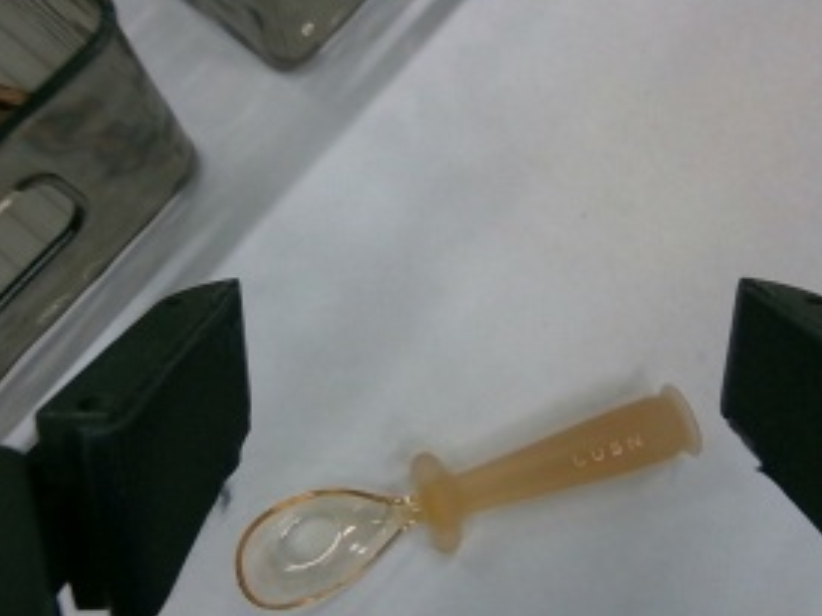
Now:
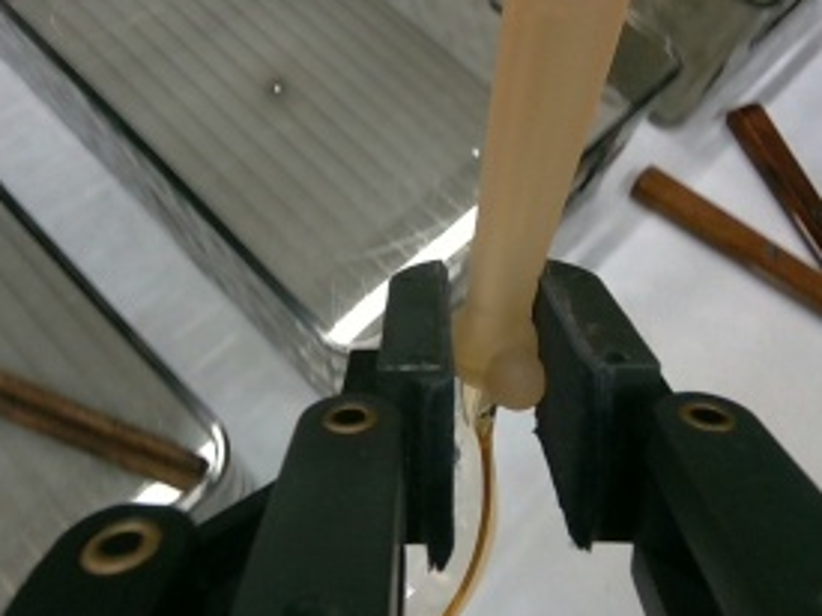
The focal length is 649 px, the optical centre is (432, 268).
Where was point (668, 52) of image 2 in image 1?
out of view
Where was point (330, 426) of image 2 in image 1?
on the gripper
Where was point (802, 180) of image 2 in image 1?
out of view
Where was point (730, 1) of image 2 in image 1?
out of view
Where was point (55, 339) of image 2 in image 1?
out of view
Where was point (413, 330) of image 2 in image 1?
on the gripper
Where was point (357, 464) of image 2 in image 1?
on the gripper
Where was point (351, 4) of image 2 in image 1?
out of view
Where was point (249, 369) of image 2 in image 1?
[174, 38]
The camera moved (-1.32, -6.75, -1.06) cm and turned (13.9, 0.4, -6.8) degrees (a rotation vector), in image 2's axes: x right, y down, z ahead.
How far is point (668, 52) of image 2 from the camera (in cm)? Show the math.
In image 1: out of view, so can't triangulate
Estimated depth ≈ 21.4 cm
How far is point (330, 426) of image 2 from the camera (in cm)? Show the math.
In image 1: it moves with the camera, so can't triangulate
Estimated depth ≈ 6.9 cm
